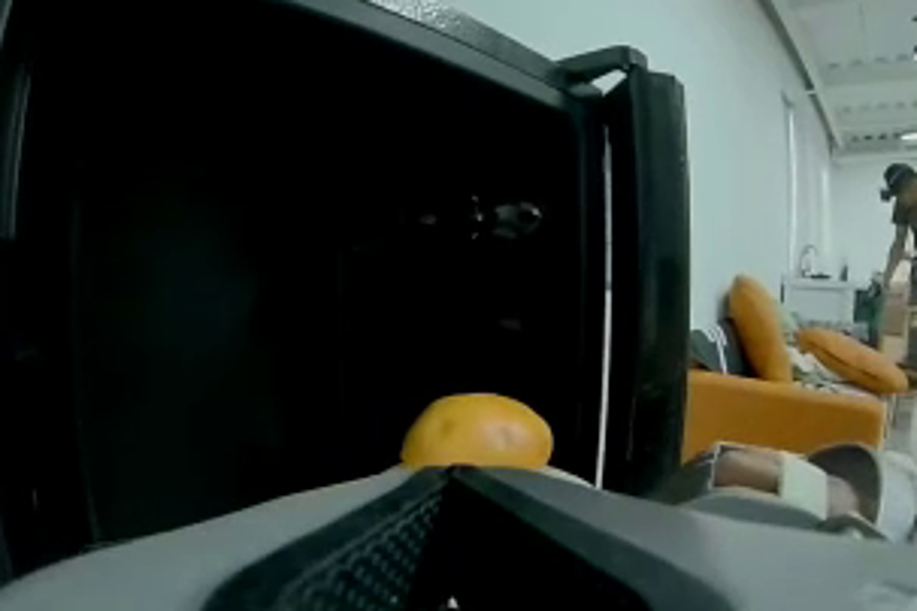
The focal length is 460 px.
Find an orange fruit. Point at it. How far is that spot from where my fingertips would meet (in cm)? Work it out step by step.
Where the fingertips would meet: at (457, 461), depth ≈ 11.0 cm
Orange fruit: at (476, 437), depth ≈ 24.2 cm
Forward = object depth − fingertip depth = 24.2 − 11.0 = 13.2 cm
Right of the fingertips ≈ 2.0 cm
Down from the fingertips ≈ 5.0 cm
Straight-line distance = √(forward² + right² + down²) = √(13.2² + 2.0² + 5.0²) = 14.3 cm
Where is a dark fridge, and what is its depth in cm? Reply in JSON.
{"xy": [246, 273], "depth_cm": 46.1}
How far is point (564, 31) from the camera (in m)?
1.029
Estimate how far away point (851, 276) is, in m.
2.369
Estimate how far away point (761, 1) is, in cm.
244.3
